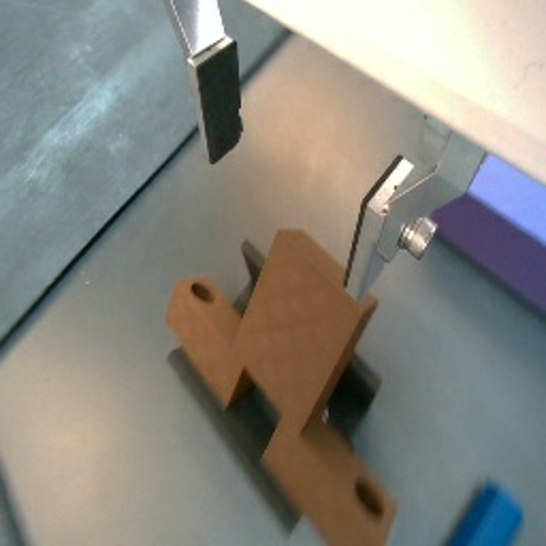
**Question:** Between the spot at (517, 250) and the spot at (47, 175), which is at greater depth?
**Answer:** The spot at (47, 175).

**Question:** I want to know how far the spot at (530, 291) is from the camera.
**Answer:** 0.238 m.

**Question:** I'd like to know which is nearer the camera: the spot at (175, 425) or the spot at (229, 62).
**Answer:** The spot at (229, 62).

